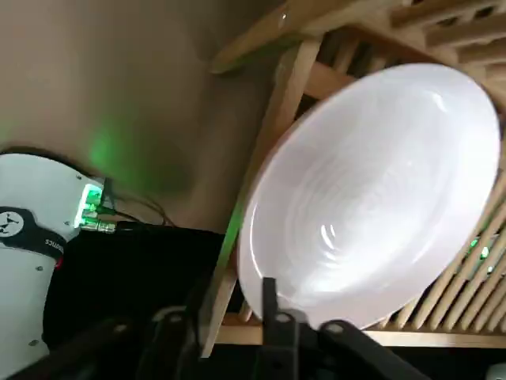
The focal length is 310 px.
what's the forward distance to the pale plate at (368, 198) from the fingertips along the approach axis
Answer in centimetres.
6.8 centimetres
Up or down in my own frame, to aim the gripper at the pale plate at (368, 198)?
Up
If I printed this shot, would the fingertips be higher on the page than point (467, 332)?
Yes
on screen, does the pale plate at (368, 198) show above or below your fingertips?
Above
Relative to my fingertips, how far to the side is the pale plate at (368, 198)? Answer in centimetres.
Right 8.7 centimetres
